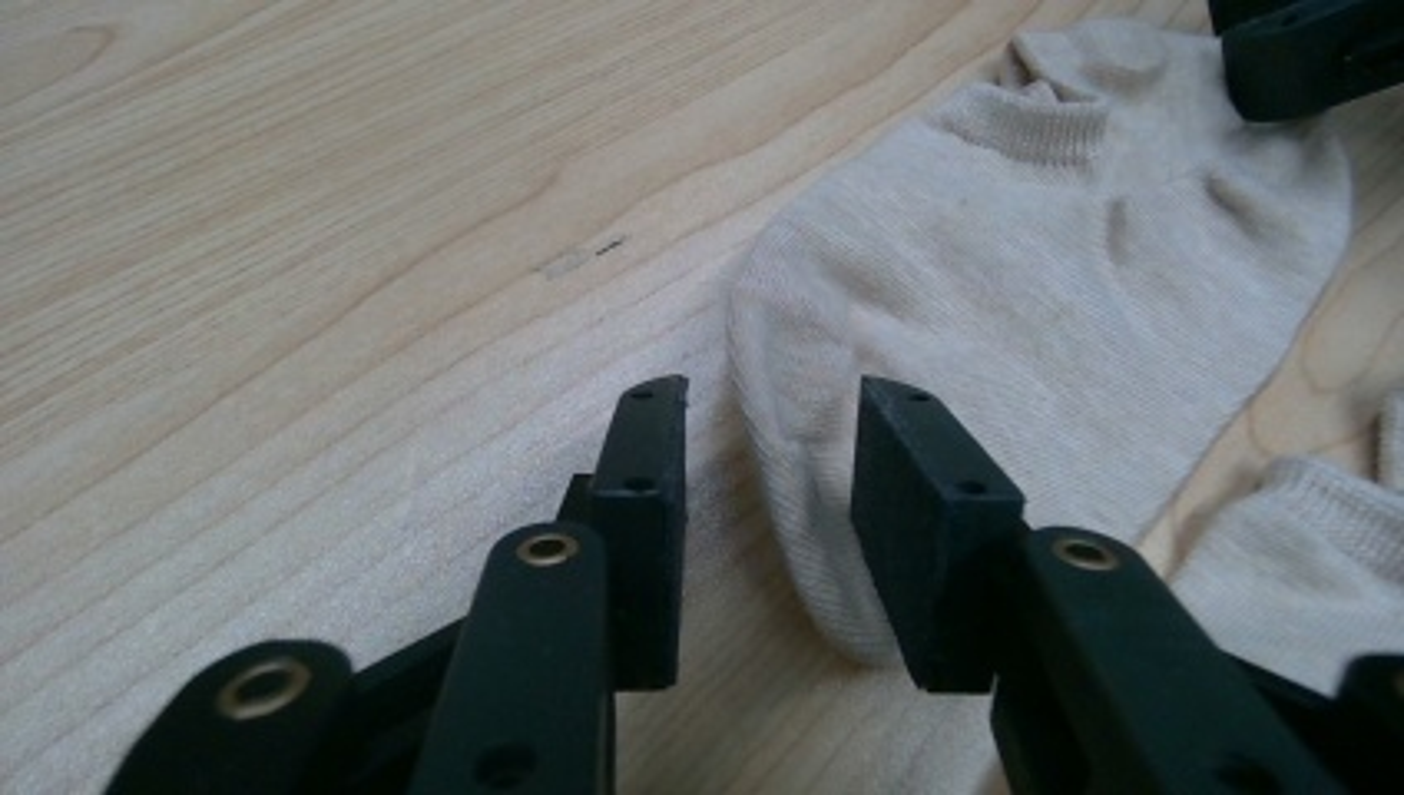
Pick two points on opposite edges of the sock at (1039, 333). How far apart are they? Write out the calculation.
Actual size ≈ 9.1 cm
Endpoints: (895, 133), (1161, 501)
Size in the image = sqrt((1161 - 895)^2 + (501 - 133)^2) = 454 px
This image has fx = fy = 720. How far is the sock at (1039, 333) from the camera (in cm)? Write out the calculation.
Depth = focal length * actual size / size in the image = 720 * 9.1 / 454 = 14.4 cm
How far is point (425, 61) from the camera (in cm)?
15.8
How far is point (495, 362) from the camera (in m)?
0.123
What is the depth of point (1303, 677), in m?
0.093
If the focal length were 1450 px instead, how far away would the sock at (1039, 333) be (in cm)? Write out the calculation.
Depth = focal length * actual size / size in the image = 1450 * 9.1 / 454 = 29.1 cm
